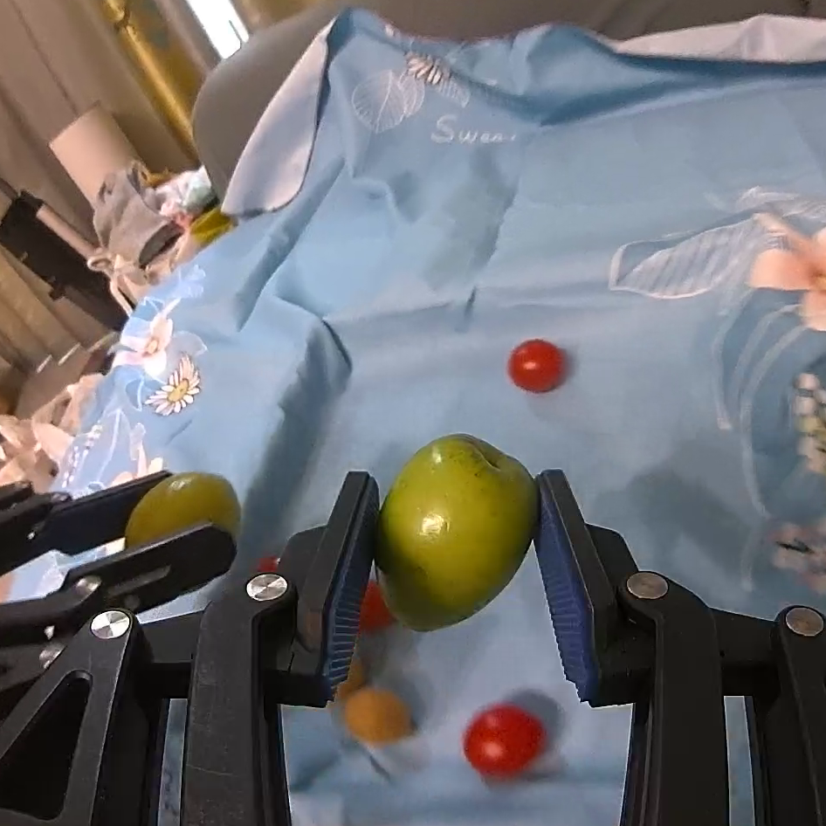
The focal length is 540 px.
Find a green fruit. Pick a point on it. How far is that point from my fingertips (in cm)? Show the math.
Where the fingertips would meet: pixel (459, 495), depth ≈ 12.9 cm
Green fruit: pixel (456, 521), depth ≈ 9.9 cm
Ahead = object depth − fingertip depth = 9.9 − 12.9 = -3.0 cm
Right of the fingertips ≈ -0.1 cm
Down from the fingertips ≈ -0.3 cm
Total distance = √(ahead² + right² + down²) = √((-3.0)² + (-0.1)² + (-0.3)²) = 3.0 cm
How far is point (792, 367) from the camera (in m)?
0.192
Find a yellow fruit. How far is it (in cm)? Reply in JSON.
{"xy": [373, 715], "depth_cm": 17.3}
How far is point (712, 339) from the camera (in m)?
0.245
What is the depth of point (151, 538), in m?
0.137
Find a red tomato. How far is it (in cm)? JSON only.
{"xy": [504, 739], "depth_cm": 14.9}
